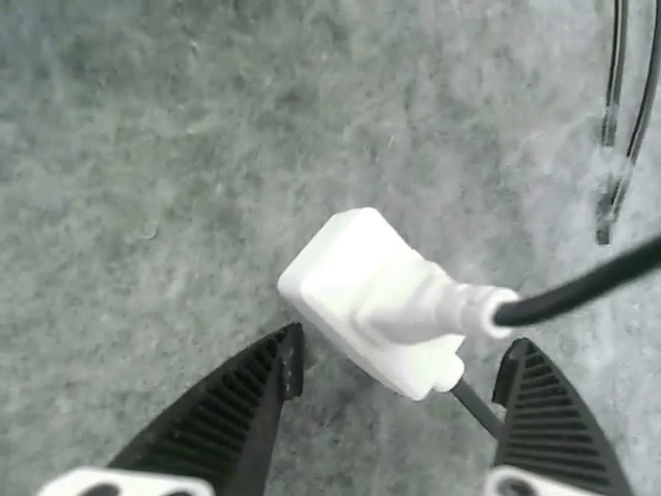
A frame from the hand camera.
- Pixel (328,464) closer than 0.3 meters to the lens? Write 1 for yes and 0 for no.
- 1
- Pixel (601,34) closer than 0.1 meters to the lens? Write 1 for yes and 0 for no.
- 0
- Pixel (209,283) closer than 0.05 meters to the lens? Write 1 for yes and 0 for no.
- 0
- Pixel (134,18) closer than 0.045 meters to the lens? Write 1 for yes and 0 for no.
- 0
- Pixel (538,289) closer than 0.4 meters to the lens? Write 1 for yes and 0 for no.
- 1
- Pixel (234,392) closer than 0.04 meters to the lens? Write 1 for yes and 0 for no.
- 0
